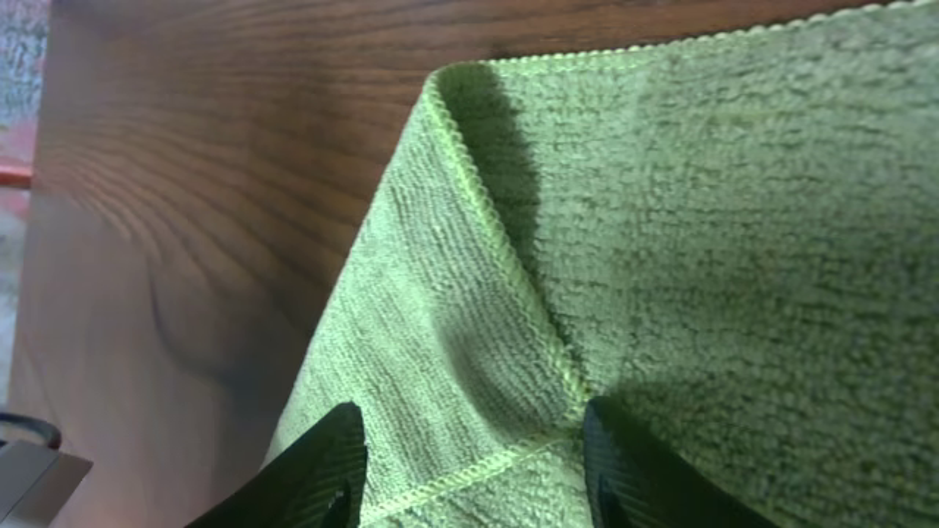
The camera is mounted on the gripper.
from the fingertips, is the lime-green cloth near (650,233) under 4.3 centimetres away
=> No
